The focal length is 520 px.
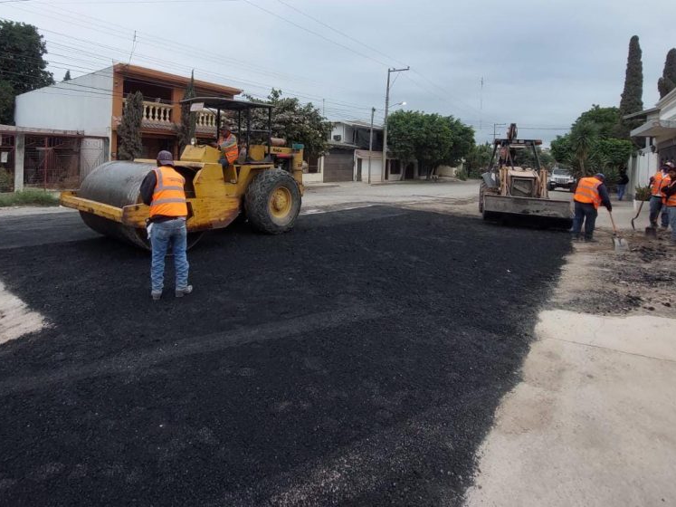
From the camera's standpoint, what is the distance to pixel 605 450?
10.8 ft

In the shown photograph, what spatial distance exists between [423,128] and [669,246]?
35.7 meters

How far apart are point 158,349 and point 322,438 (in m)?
1.82

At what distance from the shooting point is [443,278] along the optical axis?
23.0 ft

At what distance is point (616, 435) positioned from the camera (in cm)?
346

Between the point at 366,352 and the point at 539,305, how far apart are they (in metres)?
2.75

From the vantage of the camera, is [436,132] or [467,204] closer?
[467,204]

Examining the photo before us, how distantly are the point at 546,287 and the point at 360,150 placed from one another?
3785 cm

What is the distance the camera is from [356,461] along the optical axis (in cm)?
298

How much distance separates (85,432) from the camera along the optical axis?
10.2ft

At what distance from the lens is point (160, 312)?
16.8 feet

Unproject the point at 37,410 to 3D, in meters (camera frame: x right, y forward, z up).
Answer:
(-1.93, 3.30, -1.01)

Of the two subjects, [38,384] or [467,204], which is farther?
[467,204]

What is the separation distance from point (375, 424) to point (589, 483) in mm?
1271

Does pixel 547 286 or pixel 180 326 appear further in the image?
pixel 547 286

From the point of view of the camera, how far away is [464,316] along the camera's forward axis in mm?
5530

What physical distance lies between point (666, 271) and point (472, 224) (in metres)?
4.90

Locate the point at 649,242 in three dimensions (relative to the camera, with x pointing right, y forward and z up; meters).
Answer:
(6.38, 10.73, 0.23)

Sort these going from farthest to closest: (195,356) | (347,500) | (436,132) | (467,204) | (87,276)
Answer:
(436,132)
(467,204)
(87,276)
(195,356)
(347,500)

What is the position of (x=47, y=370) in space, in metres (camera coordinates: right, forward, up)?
(-2.17, 3.86, -0.88)

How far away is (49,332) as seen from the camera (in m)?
4.55

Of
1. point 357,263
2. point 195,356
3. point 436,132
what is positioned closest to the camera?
point 195,356

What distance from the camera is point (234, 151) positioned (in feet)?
26.8
